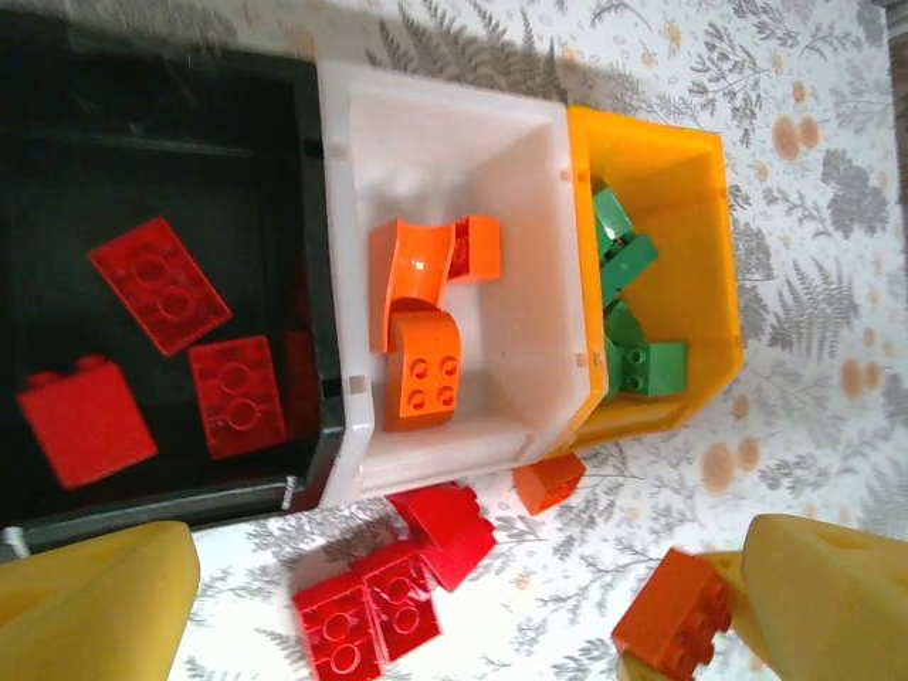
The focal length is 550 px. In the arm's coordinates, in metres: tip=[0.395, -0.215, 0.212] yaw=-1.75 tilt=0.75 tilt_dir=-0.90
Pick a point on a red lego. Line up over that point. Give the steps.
Red lego: at (146, 266)
Spot straight below the gripper: (261, 451)
Error right in the image ≈ -0.046 m
Error up in the image ≈ 0.078 m
Image right, in the arm's axes = (cos(yaw), sin(yaw)) = (cos(-1.75), sin(-1.75)) = (-0.178, -0.984)
Image up, in the arm's axes = (-sin(yaw), cos(yaw)) = (0.984, -0.178)
Move = error right × image right + error up × image up = -0.046 × (-0.178, -0.984) + 0.078 × (0.984, -0.178) = (0.085, 0.031) m
New position = tip + move = (0.395, -0.215) + (0.085, 0.031) = (0.480, -0.184) m
Distance to move = √(0.085² + 0.031²) = 0.090 m
Lined up to begin with (within 0.02 m)? 0.090 ≥ 0.02, so no
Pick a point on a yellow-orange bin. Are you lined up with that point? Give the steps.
Yellow-orange bin: at (663, 170)
Spot straight below the gripper: (261, 451)
Error right in the image ≈ 0.228 m
Error up in the image ≈ 0.157 m
Image right, in the arm's axes = (cos(yaw), sin(yaw)) = (cos(-1.75), sin(-1.75)) = (-0.178, -0.984)
Image up, in the arm's axes = (-sin(yaw), cos(yaw)) = (0.984, -0.178)
Move = error right × image right + error up × image up = 0.228 × (-0.178, -0.984) + 0.157 × (0.984, -0.178) = (0.114, -0.252) m
New position = tip + move = (0.395, -0.215) + (0.114, -0.252) = (0.509, -0.467) m
Distance to move = √(0.114² + (-0.252)²) = 0.277 m
Lined up (within 0.02 m)? 0.277 ≥ 0.02, so no
